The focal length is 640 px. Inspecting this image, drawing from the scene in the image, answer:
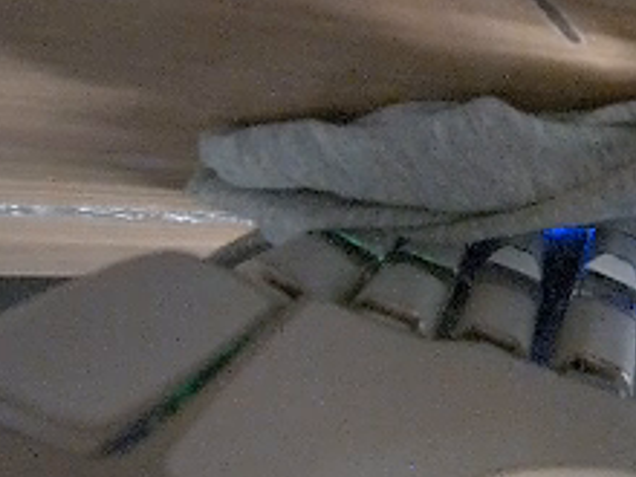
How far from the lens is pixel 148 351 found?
2.99 inches

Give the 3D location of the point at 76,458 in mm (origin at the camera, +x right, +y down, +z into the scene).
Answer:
(-19, 17, 69)

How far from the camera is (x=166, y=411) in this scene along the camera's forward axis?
0.241 feet

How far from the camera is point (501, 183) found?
9.8cm

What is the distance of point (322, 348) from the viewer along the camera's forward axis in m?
0.076

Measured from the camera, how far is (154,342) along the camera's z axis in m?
0.077

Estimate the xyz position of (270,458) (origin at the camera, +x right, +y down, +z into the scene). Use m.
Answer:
(-0.003, 0.019, 0.069)

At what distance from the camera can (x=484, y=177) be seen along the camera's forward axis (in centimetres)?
9.8

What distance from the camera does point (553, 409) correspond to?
6.6cm

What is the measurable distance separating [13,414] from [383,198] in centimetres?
5.5

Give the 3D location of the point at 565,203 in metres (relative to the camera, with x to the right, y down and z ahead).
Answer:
(0.038, -0.005, 0.095)

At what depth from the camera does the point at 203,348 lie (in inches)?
3.02

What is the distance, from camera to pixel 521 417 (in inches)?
2.61
